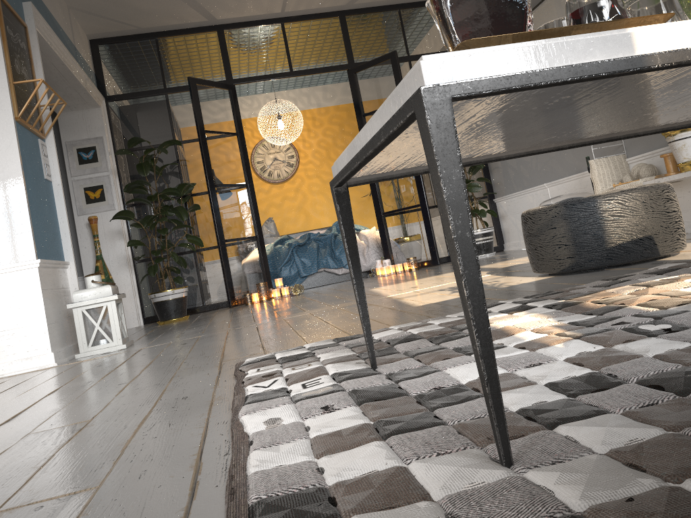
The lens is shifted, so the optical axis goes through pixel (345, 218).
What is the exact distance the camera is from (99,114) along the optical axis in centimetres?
600

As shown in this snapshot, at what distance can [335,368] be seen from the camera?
1418 millimetres

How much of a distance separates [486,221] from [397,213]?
1100 millimetres

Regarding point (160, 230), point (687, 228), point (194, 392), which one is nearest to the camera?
point (194, 392)

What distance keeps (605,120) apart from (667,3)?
0.33 metres

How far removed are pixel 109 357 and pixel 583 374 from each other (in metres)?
2.77

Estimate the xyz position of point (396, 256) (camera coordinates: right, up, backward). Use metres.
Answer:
(0.55, -0.42, -6.46)

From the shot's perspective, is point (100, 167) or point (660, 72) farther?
point (100, 167)

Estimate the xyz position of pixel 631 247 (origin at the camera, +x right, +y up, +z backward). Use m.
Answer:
(1.26, -0.13, -2.63)

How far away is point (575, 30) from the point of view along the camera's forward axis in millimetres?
782

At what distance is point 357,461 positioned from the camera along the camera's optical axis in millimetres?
787

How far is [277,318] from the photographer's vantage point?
3593 mm

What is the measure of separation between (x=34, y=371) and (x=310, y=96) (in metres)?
6.76

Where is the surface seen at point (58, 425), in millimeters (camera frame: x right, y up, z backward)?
(-746, -540, -1551)

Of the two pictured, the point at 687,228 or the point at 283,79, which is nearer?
the point at 687,228

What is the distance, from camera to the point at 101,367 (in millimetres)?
2757

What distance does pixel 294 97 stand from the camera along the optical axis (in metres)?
9.24

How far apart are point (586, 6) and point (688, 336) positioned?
26.1 inches

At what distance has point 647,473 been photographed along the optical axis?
0.61m

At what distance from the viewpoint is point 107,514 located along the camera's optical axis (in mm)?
818

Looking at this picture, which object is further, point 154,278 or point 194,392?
point 154,278

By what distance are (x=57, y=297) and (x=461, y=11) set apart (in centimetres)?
340

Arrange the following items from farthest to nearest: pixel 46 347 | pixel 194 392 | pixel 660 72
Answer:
1. pixel 46 347
2. pixel 194 392
3. pixel 660 72
